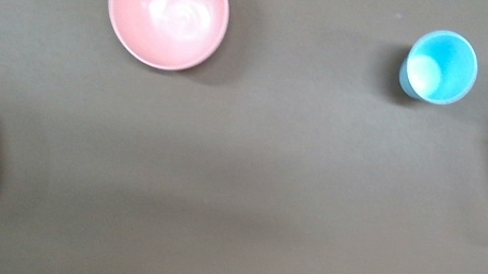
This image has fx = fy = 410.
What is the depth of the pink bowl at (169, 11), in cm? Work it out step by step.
True span ≈ 13.5 cm
Opposite edges: (109, 6), (227, 6)
Span in the image = 227 − 109 = 118 px
Depth = focal length × true span / span in the image = 410 × 13.5 / 118 = 46.9 cm
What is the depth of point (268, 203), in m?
0.553
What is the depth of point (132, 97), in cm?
53.2
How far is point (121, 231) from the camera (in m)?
0.559
